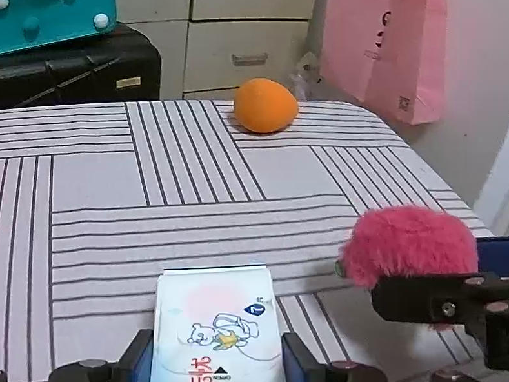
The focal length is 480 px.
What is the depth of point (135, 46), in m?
0.826
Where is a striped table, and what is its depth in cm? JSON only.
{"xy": [93, 194], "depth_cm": 27.5}
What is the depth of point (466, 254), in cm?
17.9
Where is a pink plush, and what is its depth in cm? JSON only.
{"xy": [409, 246], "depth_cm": 17.7}
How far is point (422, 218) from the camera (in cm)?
18.5
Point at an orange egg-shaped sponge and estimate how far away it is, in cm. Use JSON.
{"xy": [266, 105], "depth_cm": 33.8}
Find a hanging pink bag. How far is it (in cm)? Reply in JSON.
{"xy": [387, 46], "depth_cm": 85.3}
